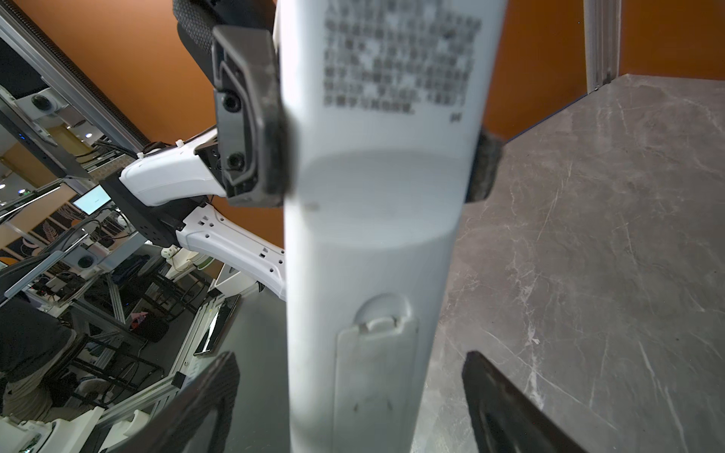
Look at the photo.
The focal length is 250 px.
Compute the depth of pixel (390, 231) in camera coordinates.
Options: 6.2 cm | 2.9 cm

6.2 cm

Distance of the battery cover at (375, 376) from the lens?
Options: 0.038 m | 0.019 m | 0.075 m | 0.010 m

0.075 m

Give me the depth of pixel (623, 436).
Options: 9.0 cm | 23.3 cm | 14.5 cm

23.3 cm

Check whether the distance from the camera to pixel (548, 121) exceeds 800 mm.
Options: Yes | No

No

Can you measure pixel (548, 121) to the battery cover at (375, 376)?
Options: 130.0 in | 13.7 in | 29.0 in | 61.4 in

29.0 in

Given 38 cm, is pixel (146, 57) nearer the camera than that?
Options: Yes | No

No

